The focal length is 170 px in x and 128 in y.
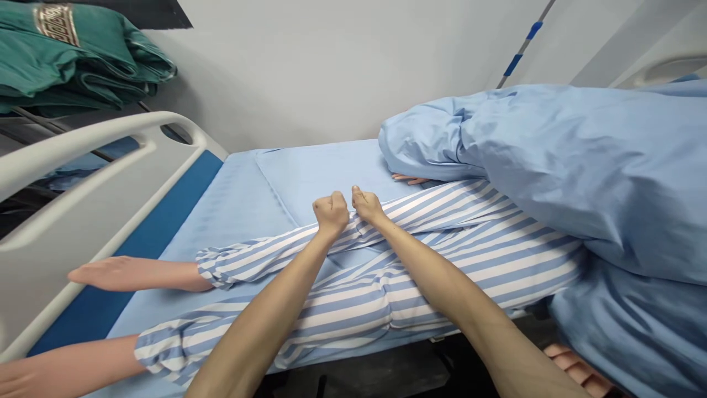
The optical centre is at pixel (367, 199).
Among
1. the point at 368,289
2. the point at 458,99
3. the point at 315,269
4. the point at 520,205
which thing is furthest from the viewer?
the point at 458,99

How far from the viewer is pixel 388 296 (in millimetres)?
289

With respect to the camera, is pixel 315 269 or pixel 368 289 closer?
pixel 315 269

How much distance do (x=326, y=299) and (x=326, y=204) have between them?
0.687ft

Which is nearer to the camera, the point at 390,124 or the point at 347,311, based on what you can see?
the point at 347,311

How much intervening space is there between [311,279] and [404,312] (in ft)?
0.545

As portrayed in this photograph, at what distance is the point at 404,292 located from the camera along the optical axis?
0.289 meters

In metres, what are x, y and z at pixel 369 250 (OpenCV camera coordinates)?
(0.006, 0.168, 0.429)

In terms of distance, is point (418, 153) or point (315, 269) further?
point (418, 153)

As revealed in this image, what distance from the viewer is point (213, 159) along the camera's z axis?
687 mm

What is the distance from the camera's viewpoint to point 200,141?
0.642m

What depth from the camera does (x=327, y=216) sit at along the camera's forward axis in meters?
0.287

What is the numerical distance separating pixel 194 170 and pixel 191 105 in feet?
2.268

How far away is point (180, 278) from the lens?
0.333 metres

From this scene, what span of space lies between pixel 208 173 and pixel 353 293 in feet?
2.507

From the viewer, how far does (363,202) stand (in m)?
0.347

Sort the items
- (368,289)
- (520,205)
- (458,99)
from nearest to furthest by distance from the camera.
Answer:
(368,289) < (520,205) < (458,99)

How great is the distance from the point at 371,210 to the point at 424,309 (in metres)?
0.227

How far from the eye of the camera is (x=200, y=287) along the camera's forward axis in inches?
13.67

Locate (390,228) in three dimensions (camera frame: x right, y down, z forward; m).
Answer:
(0.045, 0.069, 0.319)

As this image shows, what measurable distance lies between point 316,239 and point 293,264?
54 mm

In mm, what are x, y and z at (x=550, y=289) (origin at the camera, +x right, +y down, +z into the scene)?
(310, 199, 290)

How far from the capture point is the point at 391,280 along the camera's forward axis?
31.2 centimetres
